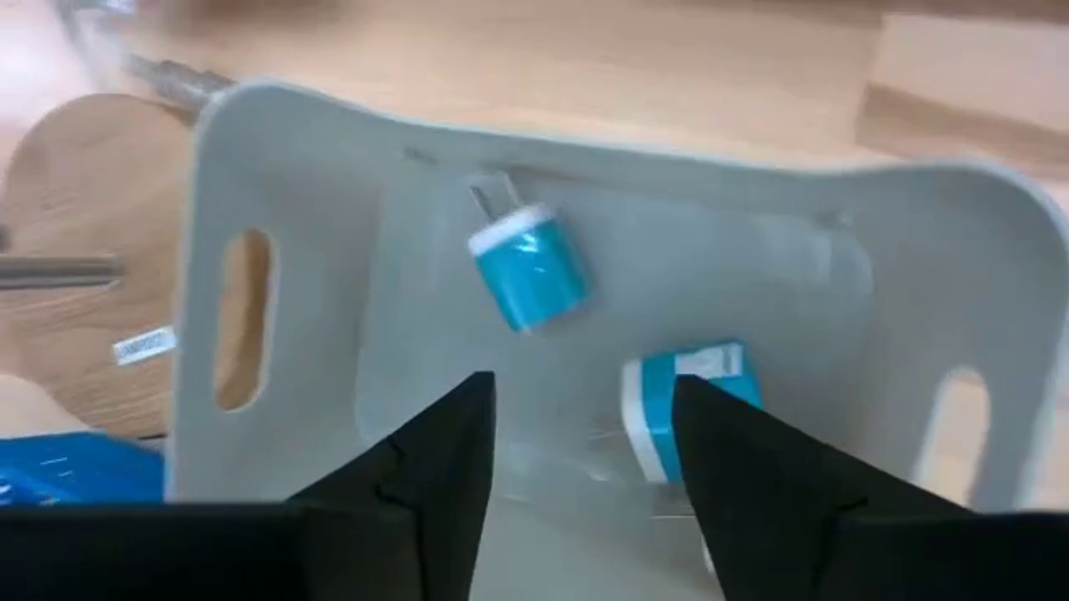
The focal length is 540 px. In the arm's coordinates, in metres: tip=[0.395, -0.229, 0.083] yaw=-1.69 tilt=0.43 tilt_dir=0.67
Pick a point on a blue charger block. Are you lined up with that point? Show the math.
Blue charger block: at (719, 361)
Going straight down, the gripper lands at: (641, 340)
Error right in the picture ≈ 0.026 m
Error up in the picture ≈ -0.003 m
Picture right, in the arm's axes = (cos(yaw), sin(yaw)) = (cos(-1.69), sin(-1.69)) = (-0.119, -0.993)
Picture up, in the arm's axes = (-sin(yaw), cos(yaw)) = (0.993, -0.119)
Move = error right * picture right + error up * picture up = 0.026 * (-0.119, -0.993) + (-0.003) * (0.993, -0.119) = (-0.006, -0.025) m
Goal = tip + move = (0.395, -0.229) + (-0.006, -0.025) = (0.389, -0.254) m
Length of the move = sqrt((-0.006)^2 + (-0.025)^2) = 0.026 m
Lined up (within 0.02 m)? 0.026 >= 0.02, so no
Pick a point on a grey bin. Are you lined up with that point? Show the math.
Grey bin: at (881, 272)
Going straight down, the gripper lands at: (641, 340)
Error right in the picture ≈ 0.072 m
Error up in the picture ≈ 0.024 m
Picture right, in the arm's axes = (cos(yaw), sin(yaw)) = (cos(-1.69), sin(-1.69)) = (-0.119, -0.993)
Picture up, in the arm's axes = (-sin(yaw), cos(yaw)) = (0.993, -0.119)
Move = error right * picture right + error up * picture up = 0.072 * (-0.119, -0.993) + 0.024 * (0.993, -0.119) = (0.015, -0.074) m
Goal = tip + move = (0.395, -0.229) + (0.015, -0.074) = (0.410, -0.303) m
Length of the move = sqrt(0.015^2 + (-0.074)^2) = 0.076 m
Lined up (within 0.02 m)? 0.076 >= 0.02, so no
